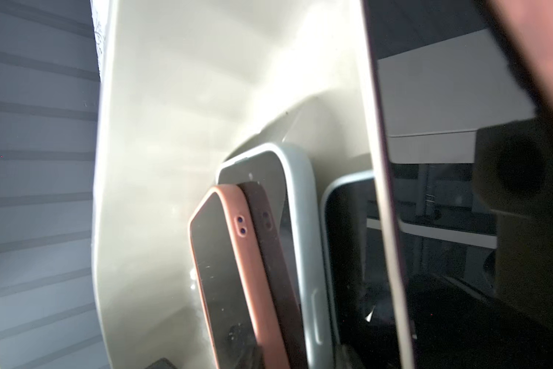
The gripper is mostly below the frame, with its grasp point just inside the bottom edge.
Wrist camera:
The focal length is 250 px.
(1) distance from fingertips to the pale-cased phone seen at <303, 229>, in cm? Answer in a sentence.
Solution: The distance separating the pale-cased phone seen at <303, 229> from the fingertips is 4.7 cm.
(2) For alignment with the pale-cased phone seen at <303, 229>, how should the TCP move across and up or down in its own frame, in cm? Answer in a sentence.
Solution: To line the gripper up with the pale-cased phone seen at <303, 229> in its own frame, it should move 0.1 cm to the left and 4.5 cm up.
